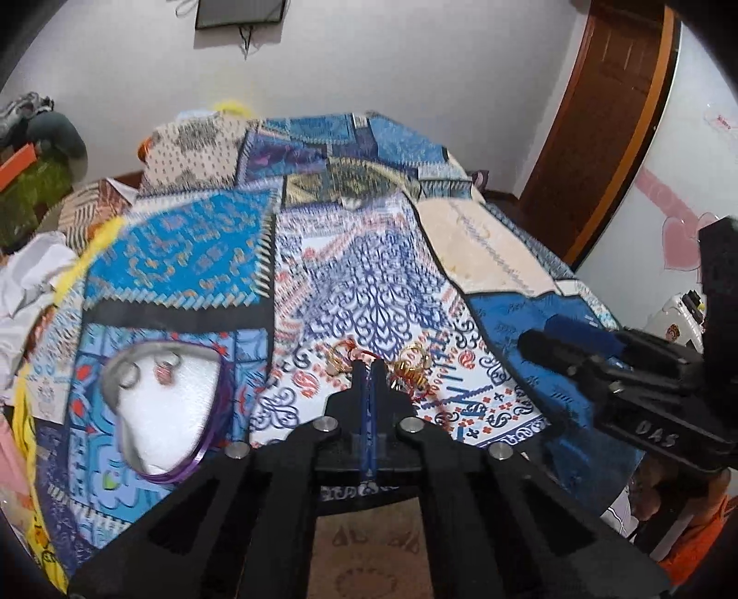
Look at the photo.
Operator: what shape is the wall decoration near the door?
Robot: the pink decoration on the wall is heart-shaped.
Operator: How far does the camera sit from point column 338, row 182? (in centimeters) Leave out the unit.
Robot: 44.2
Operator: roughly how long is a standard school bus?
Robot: up to about 12 meters
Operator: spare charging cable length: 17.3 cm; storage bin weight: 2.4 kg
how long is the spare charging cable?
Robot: the spare charging cable is 17.3 cm long.
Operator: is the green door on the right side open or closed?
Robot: the door is brown, not green.
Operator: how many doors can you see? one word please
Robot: one
Operator: Say which is more distant from the camera: point column 511, row 190 or point column 270, row 65.
Robot: point column 511, row 190
Operator: Check if the heart-shaped purple jewelry box at column 161, row 406 is closer to camera than point column 534, row 145. (Y/N)
Robot: Y
